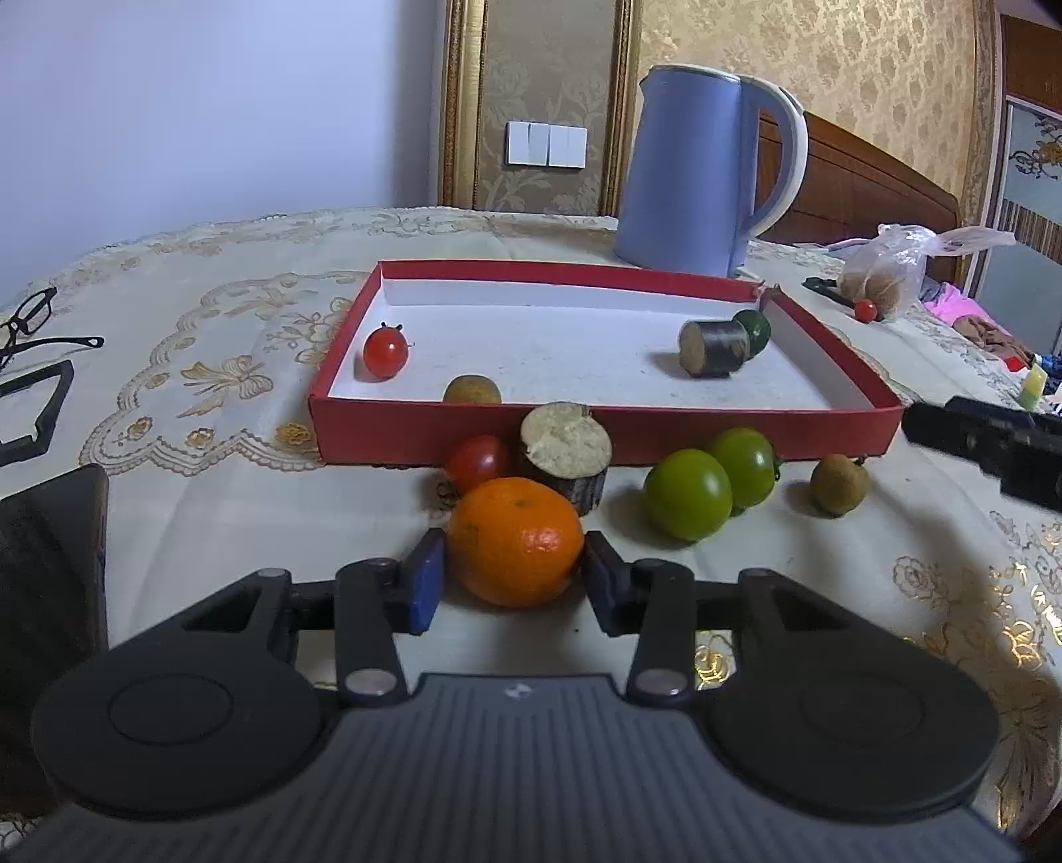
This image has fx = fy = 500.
**Question:** If the photo were rotated 360 degrees, which side would the yellowish fruit at column 838, row 480 end up on, left or right?
**Answer:** Right.

**Question:** If the cherry tomato at column 385, row 352 slid into the blue kettle at column 691, row 214, which way would the blue kettle at column 691, row 214 get knocked from the camera's view, left or right?
**Answer:** Right.

**Question:** If a tool must reach the cherry tomato at column 385, row 352 from the side not facing the green fruit at column 687, row 490, is that left or right, from the camera's view?
**Answer:** Left.

**Question:** To get the blue kettle at column 691, row 214 sharp after focusing on the green fruit at column 687, row 490, would the focus have to move farther out?
**Answer:** Yes.

**Question:** Suppose a person claims the cherry tomato at column 385, row 352 is closer to the lens than the green fruit at column 687, row 490. Is that person wrong or right?
**Answer:** Wrong.

**Question:** If you swept your eyes down from the top edge of the picture, which of the green fruit at column 687, row 490 or the cherry tomato at column 385, row 352 would you come to first?
**Answer:** The cherry tomato.

